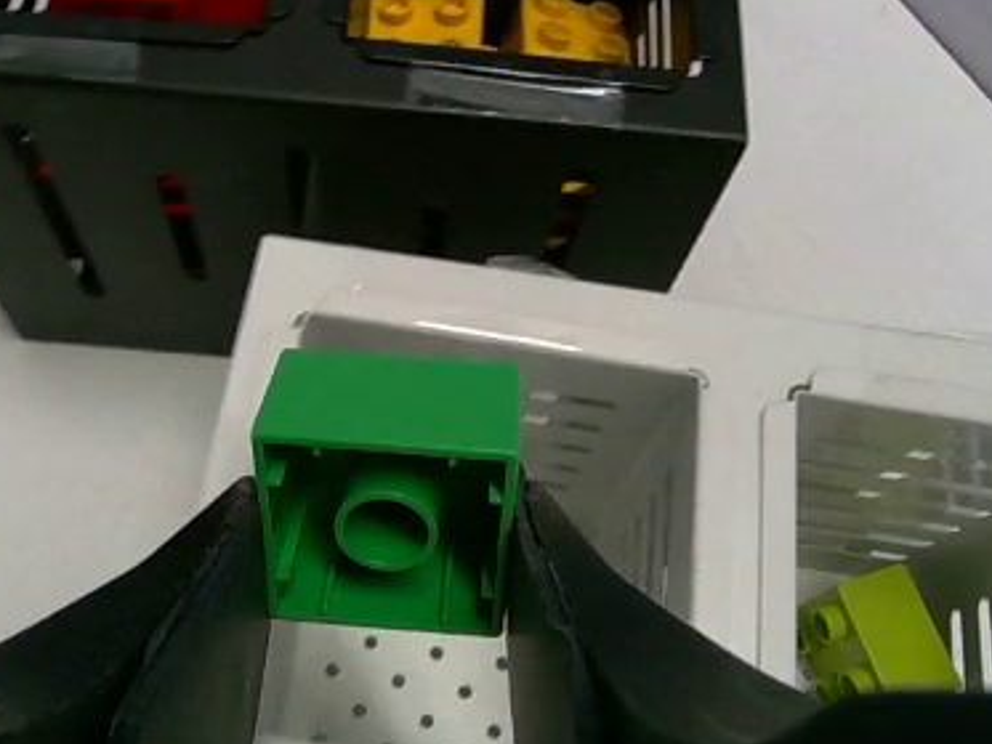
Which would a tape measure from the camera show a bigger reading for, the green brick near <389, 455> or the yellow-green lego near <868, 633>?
the yellow-green lego
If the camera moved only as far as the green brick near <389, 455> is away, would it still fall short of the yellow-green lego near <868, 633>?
yes
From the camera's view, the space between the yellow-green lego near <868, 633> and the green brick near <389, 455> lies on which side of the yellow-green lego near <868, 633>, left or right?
left
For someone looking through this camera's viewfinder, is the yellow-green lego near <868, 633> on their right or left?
right
